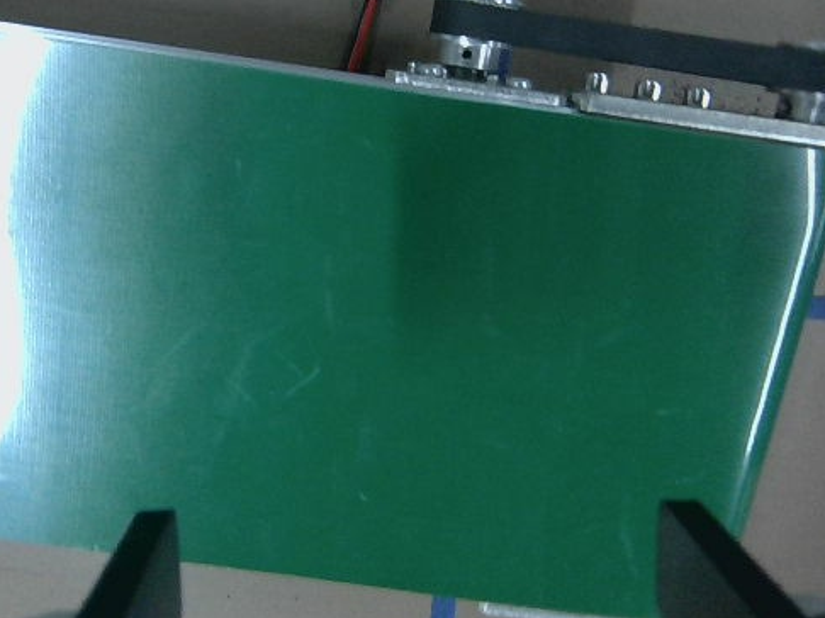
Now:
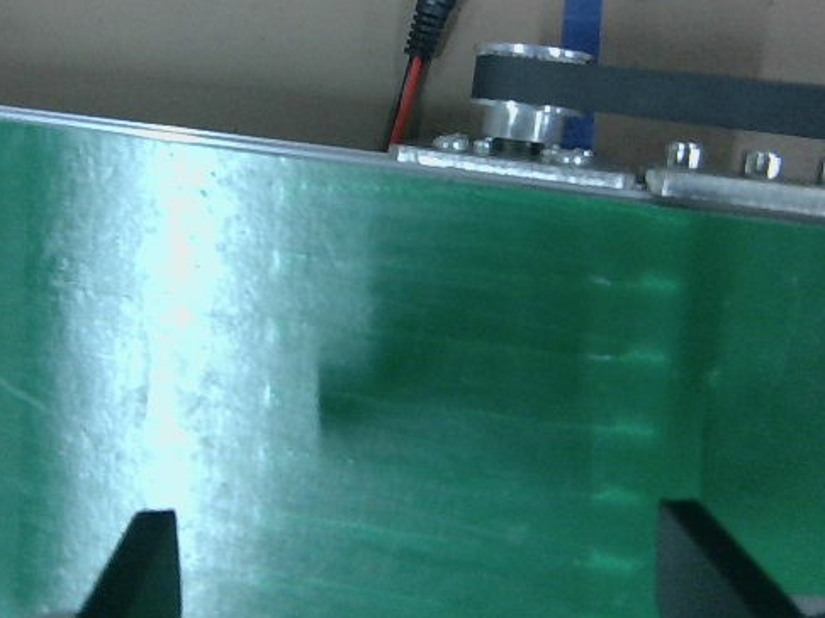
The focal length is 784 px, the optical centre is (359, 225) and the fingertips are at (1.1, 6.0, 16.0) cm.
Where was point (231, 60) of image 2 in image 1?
out of view
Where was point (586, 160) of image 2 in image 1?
[529, 84]
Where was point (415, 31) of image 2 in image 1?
out of view
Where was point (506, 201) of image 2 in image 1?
[477, 114]
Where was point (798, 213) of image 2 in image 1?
[675, 124]
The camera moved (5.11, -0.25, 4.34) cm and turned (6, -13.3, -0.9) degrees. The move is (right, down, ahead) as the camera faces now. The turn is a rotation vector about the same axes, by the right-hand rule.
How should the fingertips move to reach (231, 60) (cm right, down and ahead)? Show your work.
Match in image 1: out of view, so can't triangulate
Estimated depth ≈ 23.8 cm
Right of the camera = (x − centre x) × depth / focal length = (231 − 359) × 23.8 / 784 = -3.9 cm
Down from the camera = (y − centre y) × depth / focal length = (60 − 225) × 23.8 / 784 = -5.0 cm
Offset = (right, down, depth) − fingertips = (-3.9, -5.0, 23.8) − (1.1, 6.0, 16.0) = (-5.0, -11.0, 7.8) cm
Between the fingers? no
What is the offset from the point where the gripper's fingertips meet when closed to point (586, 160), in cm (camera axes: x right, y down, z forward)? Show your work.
Match in image 1: (529, 84)
Lens distortion: small
Without the rotation = (529, 84) rotated by (-6, 13.3, 0.9) degrees = (732, 164)
Disparity in x = 732 − 586 = 146 px
Pixels from centre = 732 − 359 = 373 px
Depth = (focal length × move right − pixels from centre × move ahead) / disparity = (784 × 5.11 − 373 × 4.34) / 146 = (4006.24 − 1618.82) / 146 = 2387.42 / 146 = 16.4 cm
Right of the camera = (x − centre x) × depth / focal length = (586 − 359) × 16.4 / 784 = 4.7 cm
Down from the camera = (y − centre y) × depth / focal length = (160 − 225) × 16.4 / 784 = -1.4 cm
Offset = (right, down, depth) − fingertips = (4.7, -1.4, 16.4) − (1.1, 6.0, 16.0) = (3.6, -7.4, 0.4) cm
Between the fingers? no
